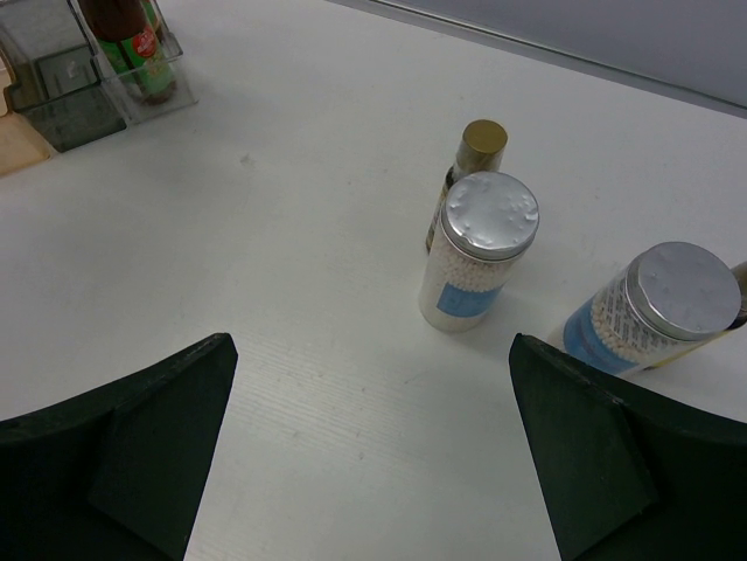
1. If the hand keeps moving straight where it points, how far until the fingertips are level with the silver-lidded jar near [488, 216], in millimetres? A rough figure will do. Format: JSON
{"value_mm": 123}
2. The bottle near [120, 26]: how far in front of the fingers, along the direction the hand points, in millimetres? A rough figure will do. Format: JSON
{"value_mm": 358}
3. Is the robot's tool lined up with the silver-lidded jar near [488, 216], allowing 47 mm of error? Format: JSON
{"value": false}
4. Looking at the gripper, is the bottle near [120, 26] off to its left or its right? Format: JSON
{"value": "left"}
